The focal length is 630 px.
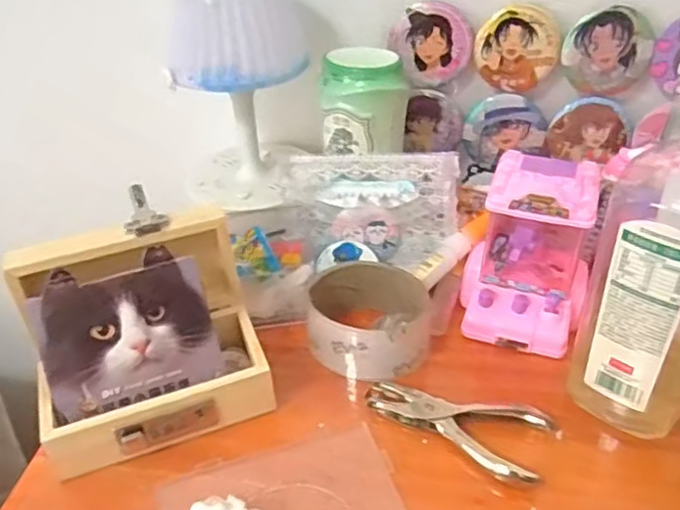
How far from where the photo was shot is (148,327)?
0.42 m

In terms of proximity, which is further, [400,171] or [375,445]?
[400,171]

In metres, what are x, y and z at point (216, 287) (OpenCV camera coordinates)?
(-0.092, 0.024, 0.470)

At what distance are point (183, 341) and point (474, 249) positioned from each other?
250mm

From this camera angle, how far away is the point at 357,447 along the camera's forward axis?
0.42 metres

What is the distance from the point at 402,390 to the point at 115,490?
199 mm

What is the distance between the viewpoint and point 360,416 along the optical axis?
43.7 cm

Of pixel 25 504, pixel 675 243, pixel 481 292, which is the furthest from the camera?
pixel 481 292

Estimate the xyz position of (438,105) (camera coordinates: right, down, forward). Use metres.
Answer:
(0.090, -0.138, 0.577)

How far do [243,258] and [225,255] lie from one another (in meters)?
0.05

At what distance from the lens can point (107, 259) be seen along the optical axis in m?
0.42

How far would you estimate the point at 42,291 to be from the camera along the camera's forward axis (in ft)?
1.33

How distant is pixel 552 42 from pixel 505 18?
4.5 cm

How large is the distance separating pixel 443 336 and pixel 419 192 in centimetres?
12.1

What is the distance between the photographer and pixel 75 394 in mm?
405

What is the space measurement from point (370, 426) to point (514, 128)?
303 mm

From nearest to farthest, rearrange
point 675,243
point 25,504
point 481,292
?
point 675,243
point 25,504
point 481,292

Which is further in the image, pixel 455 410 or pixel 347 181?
pixel 347 181

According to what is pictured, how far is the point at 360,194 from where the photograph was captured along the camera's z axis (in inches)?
20.84

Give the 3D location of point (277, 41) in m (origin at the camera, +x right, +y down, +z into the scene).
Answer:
(-0.048, -0.164, 0.482)

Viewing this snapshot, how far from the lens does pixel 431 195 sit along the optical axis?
52.9cm

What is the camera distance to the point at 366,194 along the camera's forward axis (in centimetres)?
52.9

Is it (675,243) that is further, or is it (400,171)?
(400,171)
